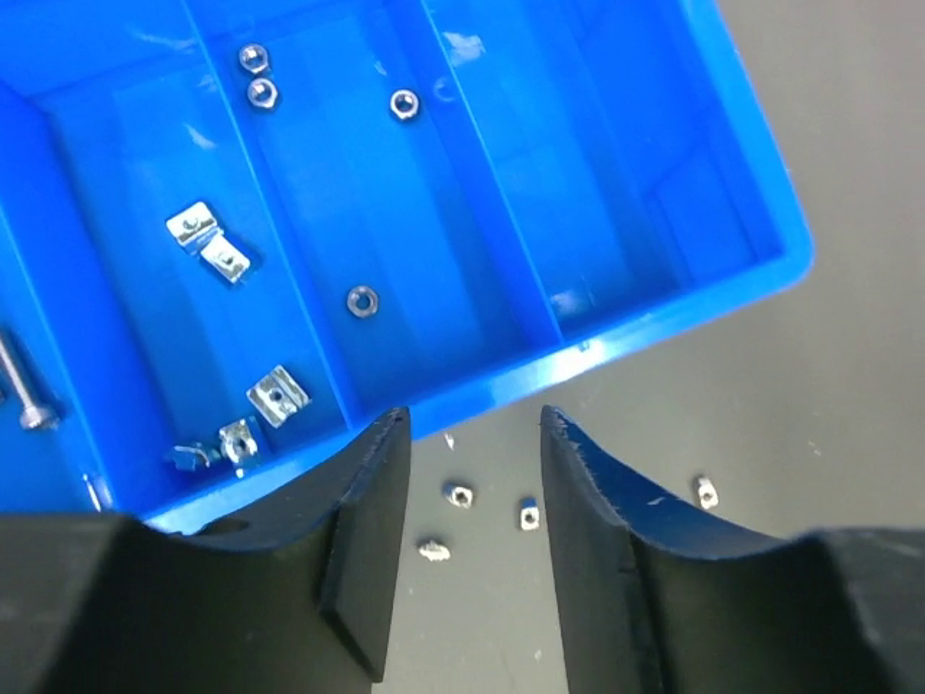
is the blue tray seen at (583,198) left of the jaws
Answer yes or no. No.
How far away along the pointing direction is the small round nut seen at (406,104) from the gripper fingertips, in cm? 17.6
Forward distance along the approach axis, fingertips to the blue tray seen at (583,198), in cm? 14.8
